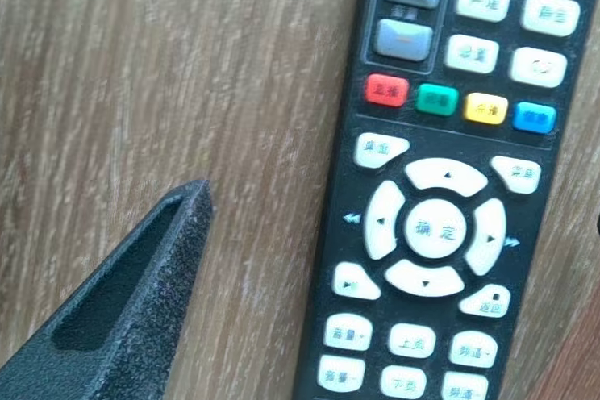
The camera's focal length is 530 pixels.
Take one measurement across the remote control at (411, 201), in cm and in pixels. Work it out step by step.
Actual size ≈ 5.1 cm
Edges: (328, 188), (540, 223)
Size in the image = √((540 − 328)² + (223 − 188)²) = 215 px
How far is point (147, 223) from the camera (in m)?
0.10
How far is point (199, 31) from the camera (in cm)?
12.3
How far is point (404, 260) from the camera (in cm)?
12.5
